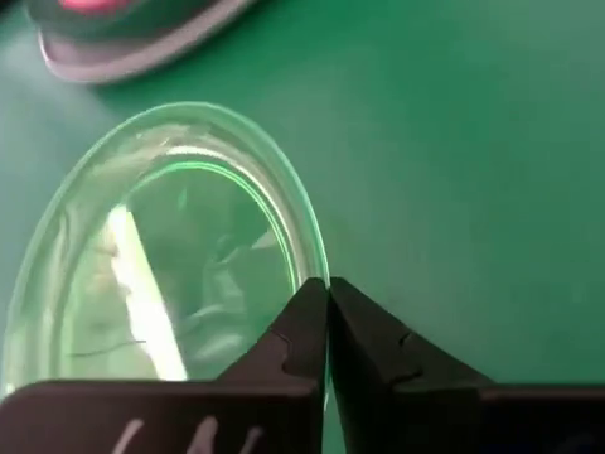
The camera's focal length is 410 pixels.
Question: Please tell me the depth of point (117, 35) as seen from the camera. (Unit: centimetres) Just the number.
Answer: 22.7

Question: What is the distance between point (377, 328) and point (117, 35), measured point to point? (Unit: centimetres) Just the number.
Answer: 22.9

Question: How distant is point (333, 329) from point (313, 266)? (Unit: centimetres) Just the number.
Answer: 4.9

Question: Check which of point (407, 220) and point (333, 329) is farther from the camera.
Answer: point (407, 220)

